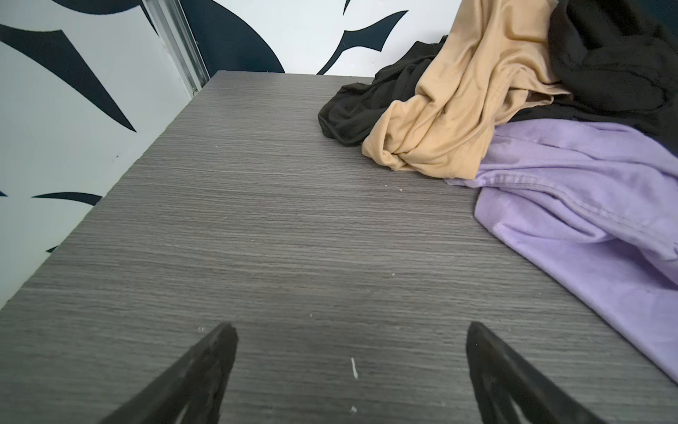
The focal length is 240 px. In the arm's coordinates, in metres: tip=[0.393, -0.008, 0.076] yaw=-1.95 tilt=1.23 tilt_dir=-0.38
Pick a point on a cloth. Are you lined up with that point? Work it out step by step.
Cloth: pixel (577, 200)
Spot straight below the gripper: (344, 374)
Gap right in the picture: about 0.172 m
Gap up in the picture: about 0.091 m
Picture right, in the arm's axes = (cos(yaw), sin(yaw)) = (cos(-1.95), sin(-1.95)) = (-0.370, -0.929)
Picture up, in the arm's axes = (-sin(yaw), cos(yaw)) = (0.929, -0.370)
Move = gap right * picture right + gap up * picture up = 0.172 * (-0.370, -0.929) + 0.091 * (0.929, -0.370) = (0.021, -0.193) m
New position = tip + move = (0.393, -0.008) + (0.021, -0.193) = (0.414, -0.201) m
Distance to move = sqrt(0.021^2 + (-0.193)^2) = 0.194 m
Lined up (within 0.02 m)? 0.194 >= 0.02, so no
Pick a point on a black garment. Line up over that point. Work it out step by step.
Black garment: pixel (349, 115)
Spot straight below the gripper: (344, 374)
Gap right in the picture: about 0.008 m
Gap up in the picture: about 0.235 m
Picture right, in the arm's axes = (cos(yaw), sin(yaw)) = (cos(-1.95), sin(-1.95)) = (-0.370, -0.929)
Picture up, in the arm's axes = (-sin(yaw), cos(yaw)) = (0.929, -0.370)
Move = gap right * picture right + gap up * picture up = 0.008 * (-0.370, -0.929) + 0.235 * (0.929, -0.370) = (0.215, -0.094) m
New position = tip + move = (0.393, -0.008) + (0.215, -0.094) = (0.608, -0.102) m
Distance to move = sqrt(0.215^2 + (-0.094)^2) = 0.235 m
Lined up to begin with (within 0.02 m)? 0.235 >= 0.02, so no
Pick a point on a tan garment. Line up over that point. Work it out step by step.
Tan garment: pixel (488, 77)
Spot straight below the gripper: (344, 374)
Gap right in the picture: about 0.126 m
Gap up in the picture: about 0.188 m
Picture right, in the arm's axes = (cos(yaw), sin(yaw)) = (cos(-1.95), sin(-1.95)) = (-0.370, -0.929)
Picture up, in the arm's axes = (-sin(yaw), cos(yaw)) = (0.929, -0.370)
Move = gap right * picture right + gap up * picture up = 0.126 * (-0.370, -0.929) + 0.188 * (0.929, -0.370) = (0.128, -0.187) m
New position = tip + move = (0.393, -0.008) + (0.128, -0.187) = (0.521, -0.195) m
Distance to move = sqrt(0.128^2 + (-0.187)^2) = 0.227 m
Lined up to begin with (within 0.02 m)? 0.227 >= 0.02, so no
